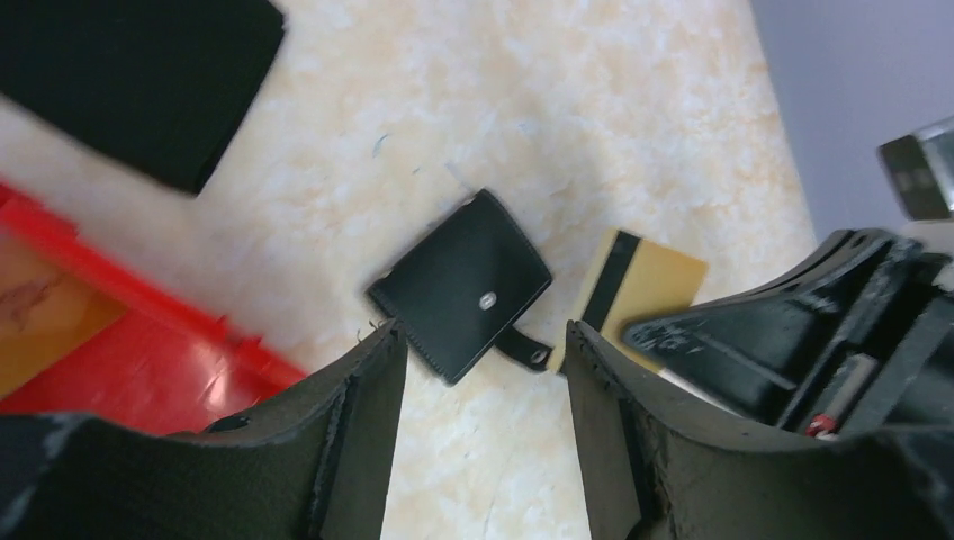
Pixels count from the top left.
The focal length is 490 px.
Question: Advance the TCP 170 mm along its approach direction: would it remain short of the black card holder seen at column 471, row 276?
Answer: No.

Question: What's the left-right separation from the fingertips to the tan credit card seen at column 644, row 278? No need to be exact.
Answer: Right 8 cm.

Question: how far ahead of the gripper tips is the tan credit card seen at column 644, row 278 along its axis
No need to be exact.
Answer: 8 cm.

